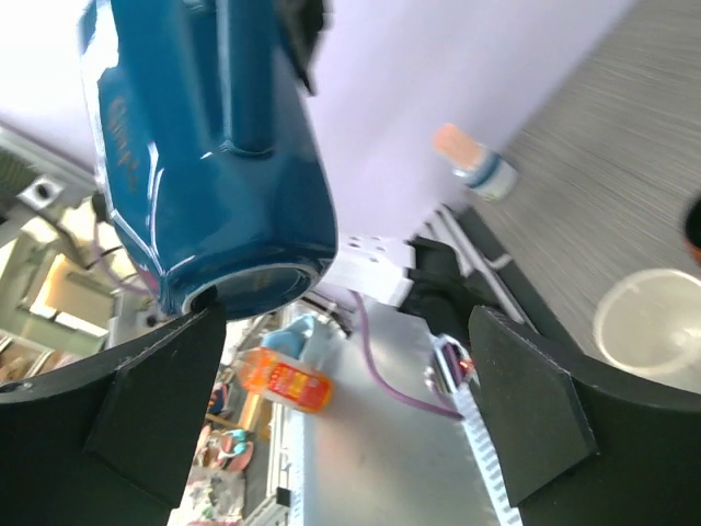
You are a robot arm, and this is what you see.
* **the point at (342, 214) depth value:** 0.782 m
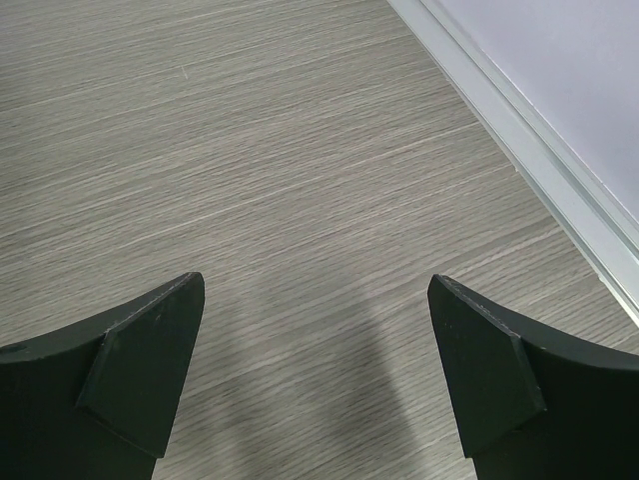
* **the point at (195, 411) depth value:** 0.178 m
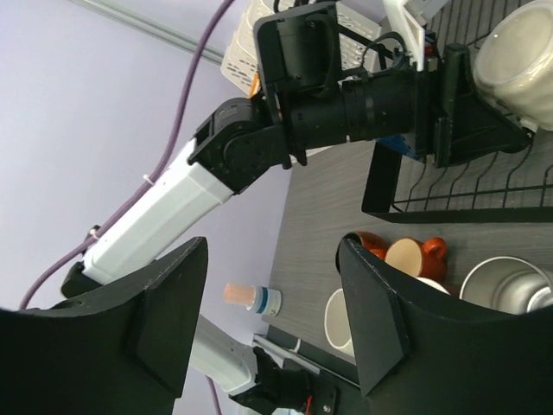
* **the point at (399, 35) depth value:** 0.266 m
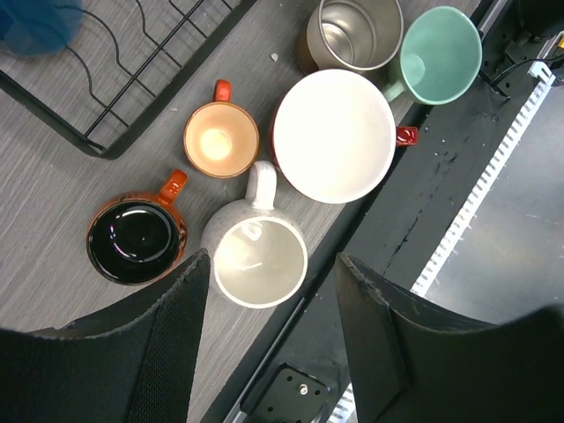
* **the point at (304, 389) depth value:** 0.397 m
